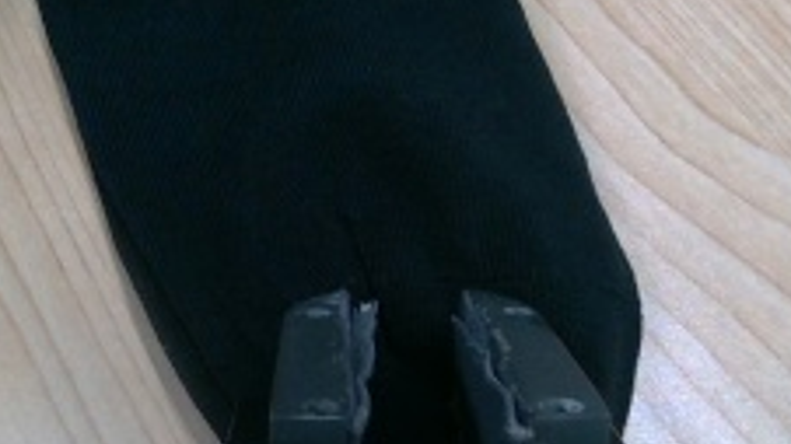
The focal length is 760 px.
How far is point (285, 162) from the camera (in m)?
0.120
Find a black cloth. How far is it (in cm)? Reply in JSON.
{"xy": [327, 131], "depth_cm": 12.0}
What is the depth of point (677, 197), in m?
0.126
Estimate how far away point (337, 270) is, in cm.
10.7
